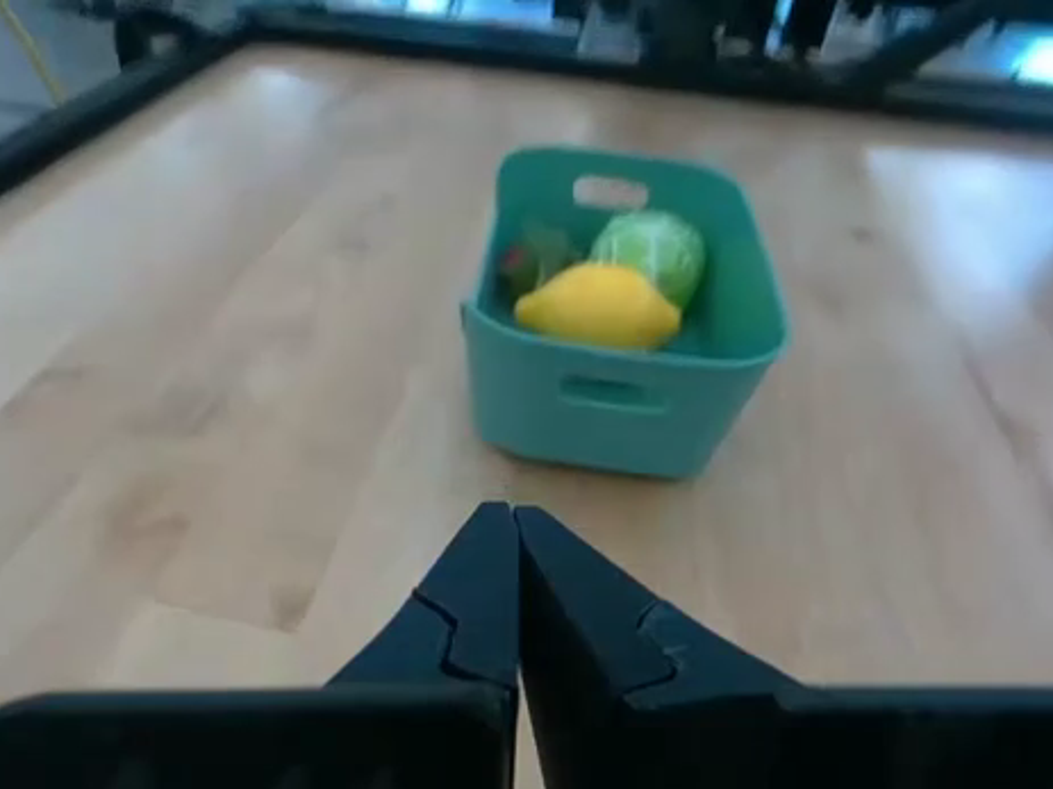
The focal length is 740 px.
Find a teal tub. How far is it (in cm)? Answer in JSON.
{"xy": [578, 405], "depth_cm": 23.5}
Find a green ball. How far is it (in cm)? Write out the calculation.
Position in the image: (651, 242)
Edge pixels: (609, 224), (701, 274)
Span in the image = √((701 - 609)² + (274 - 224)²) = 105 px
True span ≈ 4.5 cm
Distance from the camera = focal length · true span / span in the image = 740 · 4.5 / 105 = 31.7 cm
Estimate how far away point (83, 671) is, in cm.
19.4
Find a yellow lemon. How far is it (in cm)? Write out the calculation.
Position in the image: (599, 305)
Edge pixels: (525, 296), (679, 313)
Span in the image = √((679 - 525)² + (313 - 296)²) = 155 px
True span ≈ 5.9 cm
Distance from the camera = focal length · true span / span in the image = 740 · 5.9 / 155 = 28.2 cm
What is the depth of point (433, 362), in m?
0.305
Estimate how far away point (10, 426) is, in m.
0.263
